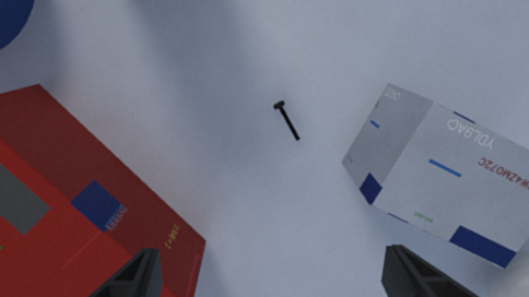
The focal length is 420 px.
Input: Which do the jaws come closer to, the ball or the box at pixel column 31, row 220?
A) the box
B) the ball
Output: A)
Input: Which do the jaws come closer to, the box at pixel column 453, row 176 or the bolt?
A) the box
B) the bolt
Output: A)
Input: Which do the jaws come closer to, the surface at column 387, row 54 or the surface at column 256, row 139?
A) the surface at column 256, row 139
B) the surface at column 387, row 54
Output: A)
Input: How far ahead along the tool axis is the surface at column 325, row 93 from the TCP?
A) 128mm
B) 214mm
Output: A)
